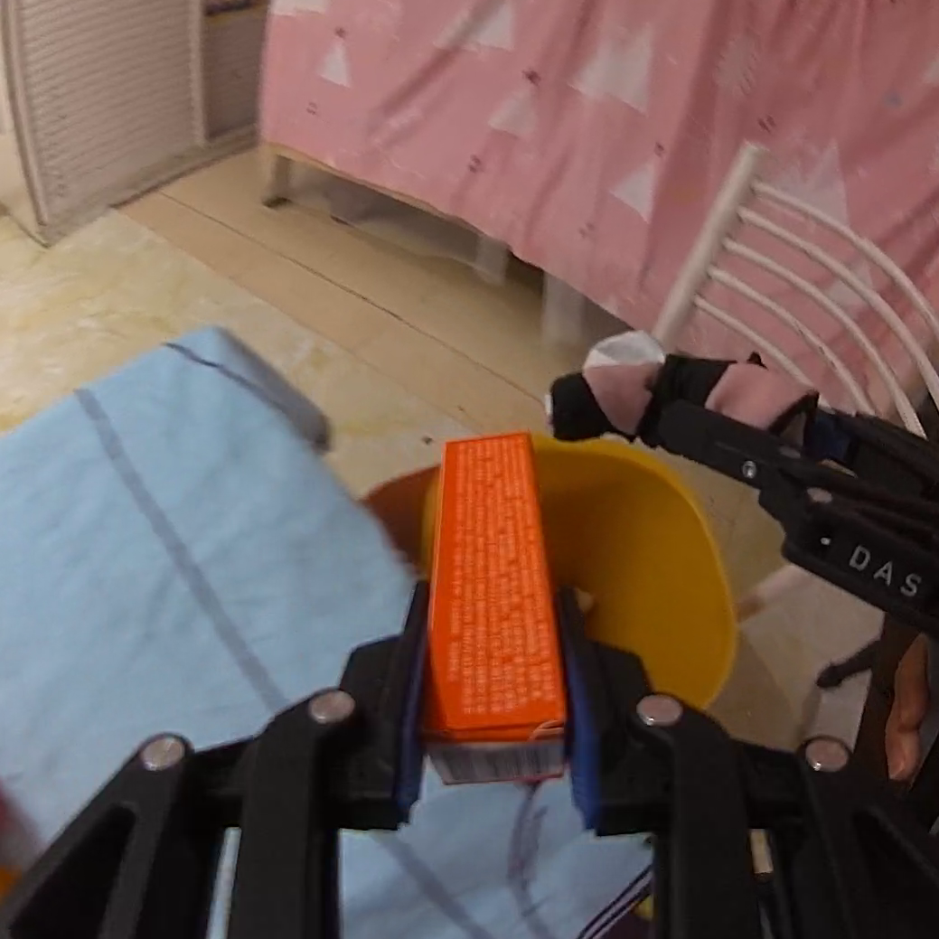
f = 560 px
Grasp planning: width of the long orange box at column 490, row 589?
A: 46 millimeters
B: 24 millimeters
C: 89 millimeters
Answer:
B
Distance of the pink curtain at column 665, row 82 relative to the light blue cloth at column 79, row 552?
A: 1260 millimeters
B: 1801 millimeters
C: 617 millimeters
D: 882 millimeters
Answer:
A
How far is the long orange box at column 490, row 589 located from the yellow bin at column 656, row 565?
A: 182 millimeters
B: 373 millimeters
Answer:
B
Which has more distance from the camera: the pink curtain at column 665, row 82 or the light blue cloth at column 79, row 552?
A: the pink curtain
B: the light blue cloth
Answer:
A
